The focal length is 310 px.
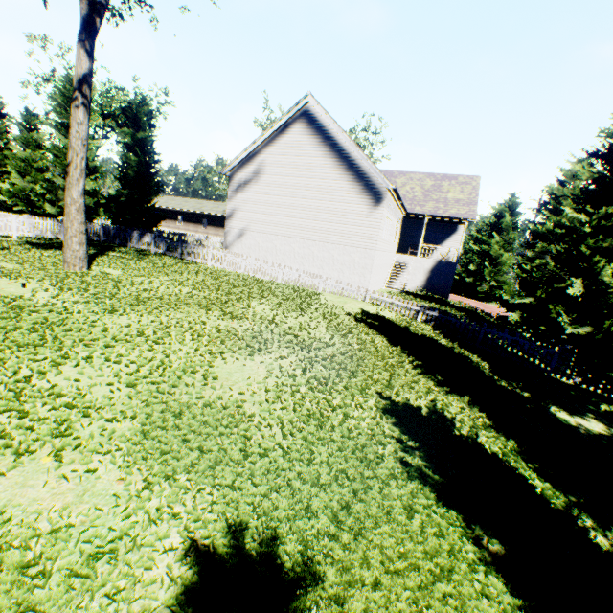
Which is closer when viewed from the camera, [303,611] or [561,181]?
[303,611]

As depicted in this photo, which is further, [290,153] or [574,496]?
[290,153]

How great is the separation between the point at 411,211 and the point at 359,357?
801 inches

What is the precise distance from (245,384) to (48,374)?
10.5 feet

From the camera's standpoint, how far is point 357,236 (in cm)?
1744

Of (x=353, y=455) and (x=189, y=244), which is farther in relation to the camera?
(x=189, y=244)

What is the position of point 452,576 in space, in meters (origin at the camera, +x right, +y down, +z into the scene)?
(1.59, 2.93, 3.33)

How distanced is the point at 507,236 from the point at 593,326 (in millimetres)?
28463

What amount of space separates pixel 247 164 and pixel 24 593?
20.4m

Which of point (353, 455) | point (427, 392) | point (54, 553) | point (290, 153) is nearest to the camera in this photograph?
point (54, 553)

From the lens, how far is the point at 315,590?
289 cm

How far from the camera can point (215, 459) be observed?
4.02 m

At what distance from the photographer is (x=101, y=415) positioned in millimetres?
4227

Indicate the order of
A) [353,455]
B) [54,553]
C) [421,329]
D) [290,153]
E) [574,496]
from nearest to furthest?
1. [54,553]
2. [353,455]
3. [574,496]
4. [421,329]
5. [290,153]

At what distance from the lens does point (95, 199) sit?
28484 mm

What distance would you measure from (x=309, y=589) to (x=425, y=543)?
161 cm

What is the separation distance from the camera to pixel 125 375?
524 cm

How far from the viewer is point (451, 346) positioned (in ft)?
39.7

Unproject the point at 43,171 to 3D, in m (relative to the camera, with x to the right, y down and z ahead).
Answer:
(-26.58, -13.60, 30.98)

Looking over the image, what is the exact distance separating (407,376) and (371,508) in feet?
15.6

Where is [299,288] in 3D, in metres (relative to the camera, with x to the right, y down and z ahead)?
(-0.38, -0.94, 16.22)

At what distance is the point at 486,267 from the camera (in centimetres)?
3544

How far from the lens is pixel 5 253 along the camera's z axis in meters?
13.6
